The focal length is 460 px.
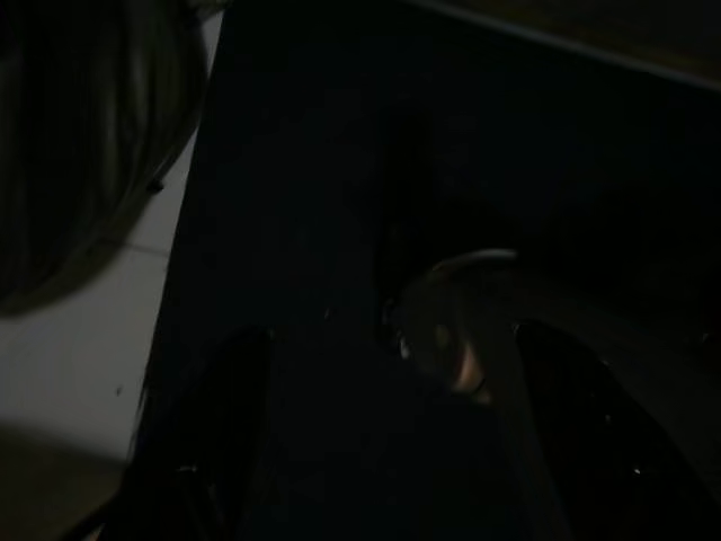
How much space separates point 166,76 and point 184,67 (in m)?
0.04

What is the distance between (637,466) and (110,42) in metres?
0.40

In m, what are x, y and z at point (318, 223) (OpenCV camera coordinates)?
(-0.055, -0.054, 0.543)

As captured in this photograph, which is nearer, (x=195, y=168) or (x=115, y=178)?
(x=115, y=178)

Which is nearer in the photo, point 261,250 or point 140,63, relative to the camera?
point 140,63

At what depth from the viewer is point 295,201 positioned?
539 millimetres

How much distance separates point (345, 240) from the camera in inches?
21.49

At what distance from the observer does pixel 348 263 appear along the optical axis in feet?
1.80

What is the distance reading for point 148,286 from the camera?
54.0 centimetres

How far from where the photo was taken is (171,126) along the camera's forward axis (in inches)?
17.01

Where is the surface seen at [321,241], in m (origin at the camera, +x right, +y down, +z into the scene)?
(-0.052, -0.033, 0.545)

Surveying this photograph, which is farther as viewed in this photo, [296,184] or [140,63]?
[296,184]

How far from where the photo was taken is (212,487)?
0.07 m

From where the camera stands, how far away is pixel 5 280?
30.5 centimetres

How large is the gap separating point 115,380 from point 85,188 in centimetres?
28.9

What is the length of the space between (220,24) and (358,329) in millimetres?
374

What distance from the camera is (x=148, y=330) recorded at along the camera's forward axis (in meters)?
0.55

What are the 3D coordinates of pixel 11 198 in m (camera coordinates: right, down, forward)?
(-0.222, -0.044, 0.288)

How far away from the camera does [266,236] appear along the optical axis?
542mm

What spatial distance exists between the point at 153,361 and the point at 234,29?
390 millimetres

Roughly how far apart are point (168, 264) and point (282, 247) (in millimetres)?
134
